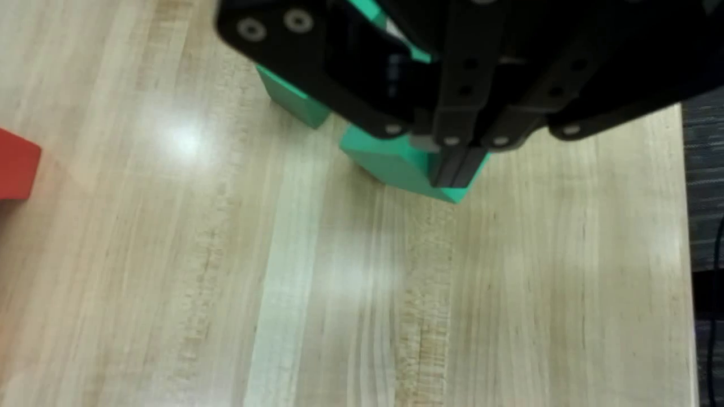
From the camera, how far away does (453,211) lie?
0.232m

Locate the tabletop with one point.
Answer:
(566, 282)

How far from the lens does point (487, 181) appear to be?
0.234 m

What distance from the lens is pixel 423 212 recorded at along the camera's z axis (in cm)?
23.4
